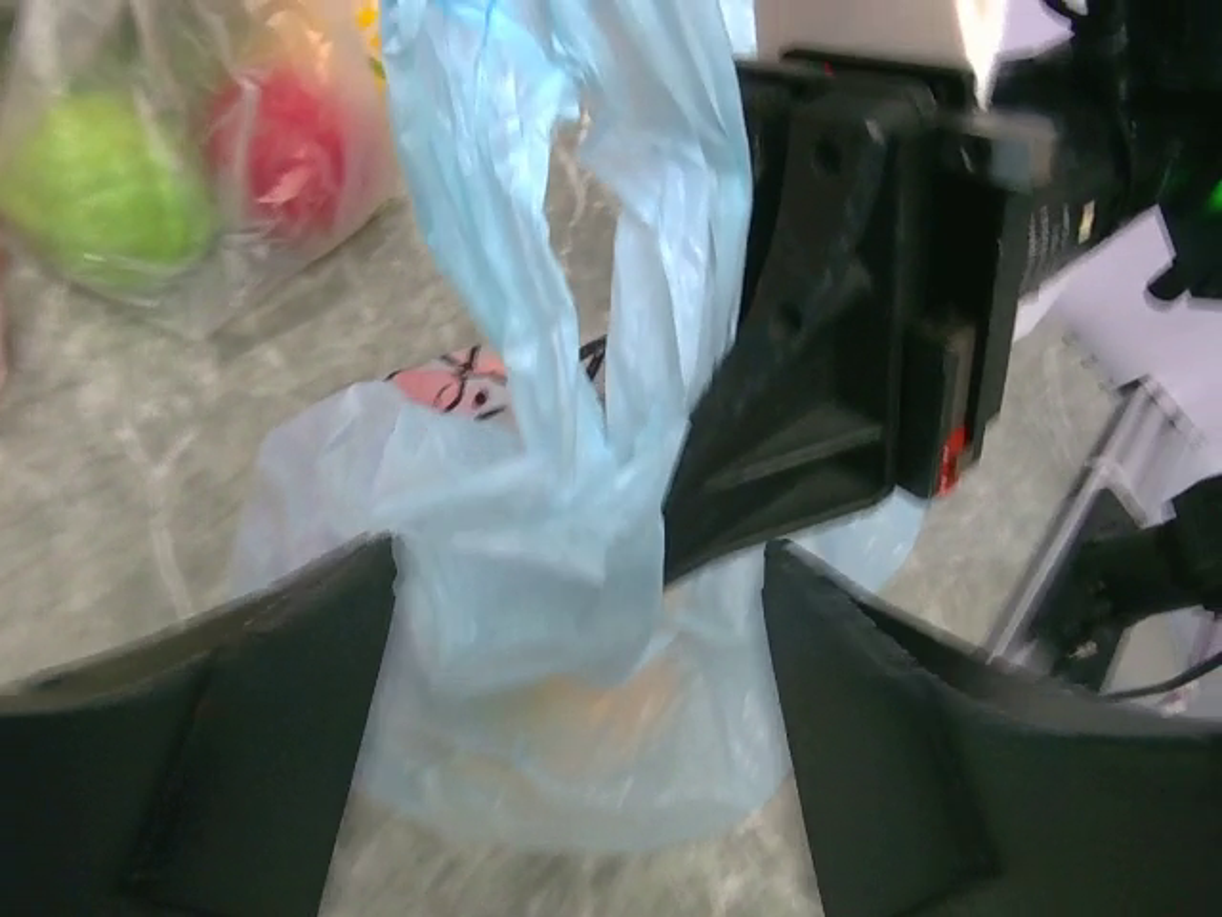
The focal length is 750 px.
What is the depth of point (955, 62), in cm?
14.0
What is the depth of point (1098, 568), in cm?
55.6
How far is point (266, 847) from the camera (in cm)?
9.5
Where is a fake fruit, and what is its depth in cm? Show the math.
Position in the image: (100, 191)
Edges: (48, 259), (168, 138)
Apparent size = √((168 - 48)² + (259 - 138)²) = 170 px
Actual size ≈ 6.7 cm
Distance = focal length × actual size / apparent size = 750 × 6.7 / 170 = 29.6 cm
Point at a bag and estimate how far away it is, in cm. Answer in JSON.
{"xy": [197, 144], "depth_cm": 28.9}
